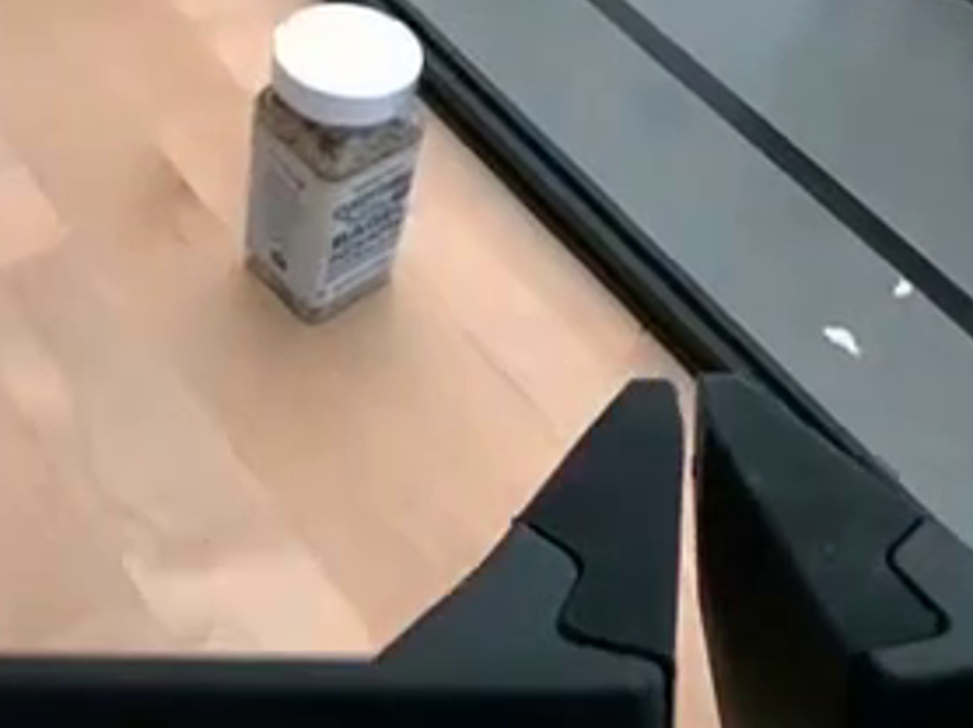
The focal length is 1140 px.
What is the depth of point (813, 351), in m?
1.617
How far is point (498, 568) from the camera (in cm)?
6.7
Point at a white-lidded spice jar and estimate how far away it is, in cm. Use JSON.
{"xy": [334, 113], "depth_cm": 34.1}
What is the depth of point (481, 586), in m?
0.065
